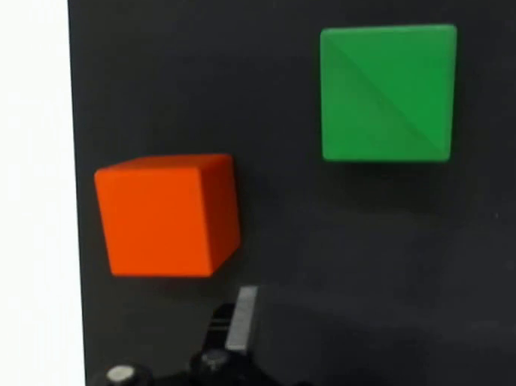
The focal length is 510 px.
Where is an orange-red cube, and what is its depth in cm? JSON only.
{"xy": [166, 216], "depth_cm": 22.2}
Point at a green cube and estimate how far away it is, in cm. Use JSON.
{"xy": [388, 93], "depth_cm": 19.3}
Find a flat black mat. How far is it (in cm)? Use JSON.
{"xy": [512, 228], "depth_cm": 24.9}
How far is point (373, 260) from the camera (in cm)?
26.6
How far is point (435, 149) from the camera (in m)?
0.20
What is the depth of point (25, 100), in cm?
27.4
